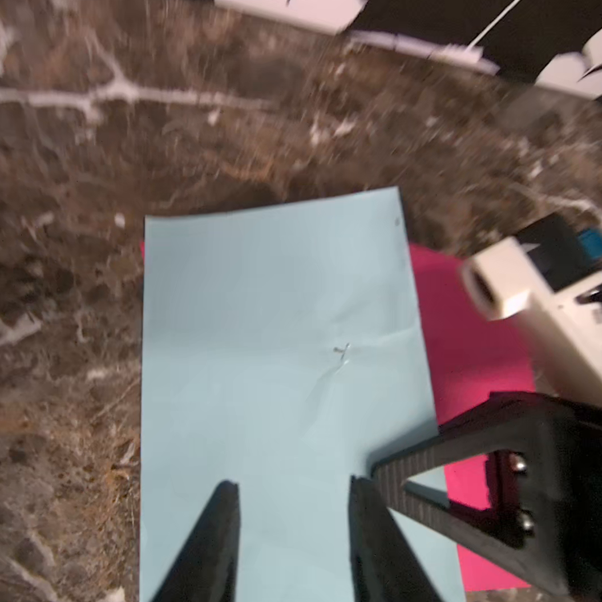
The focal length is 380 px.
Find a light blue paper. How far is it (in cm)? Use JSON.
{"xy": [285, 364], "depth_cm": 21.3}
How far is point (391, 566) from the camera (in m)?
0.066
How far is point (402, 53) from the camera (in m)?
0.363
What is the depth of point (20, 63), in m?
0.228
